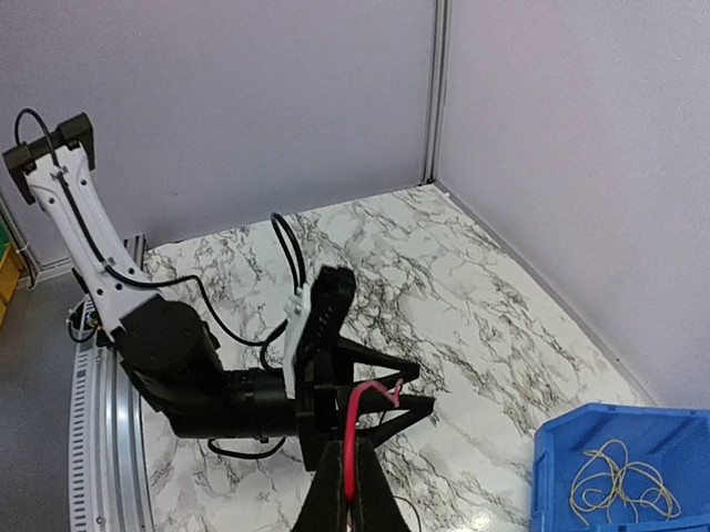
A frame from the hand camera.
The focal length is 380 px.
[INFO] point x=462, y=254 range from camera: 28.5 in
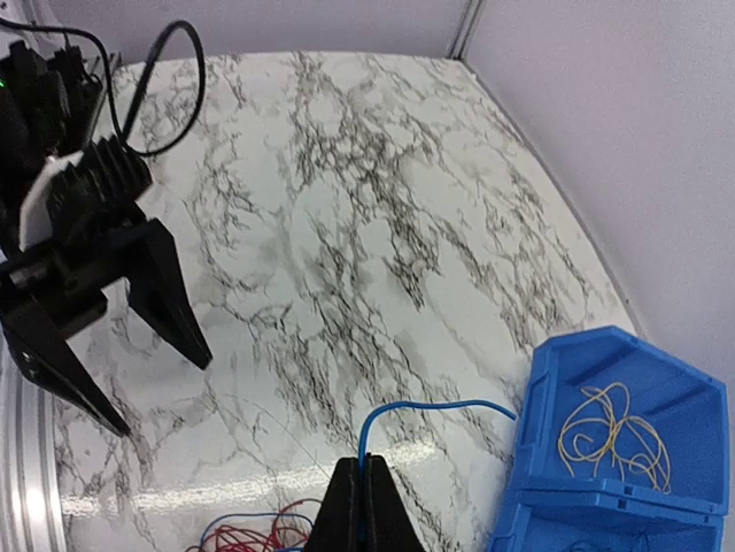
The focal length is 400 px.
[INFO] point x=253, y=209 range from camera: 17.5 in
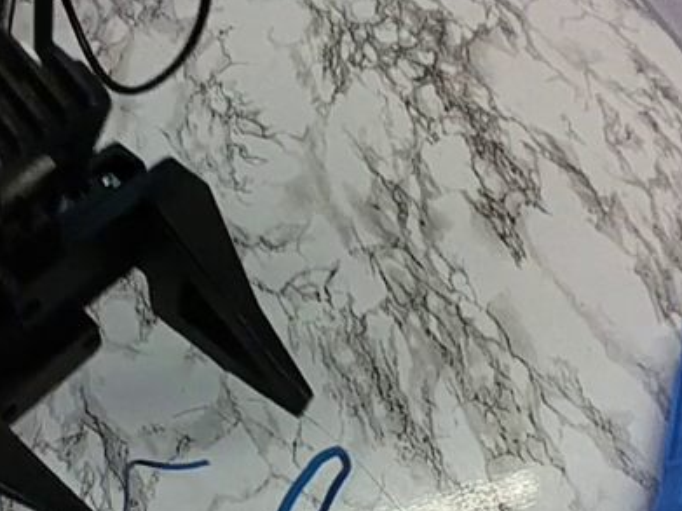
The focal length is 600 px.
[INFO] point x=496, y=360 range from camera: 15.4 in
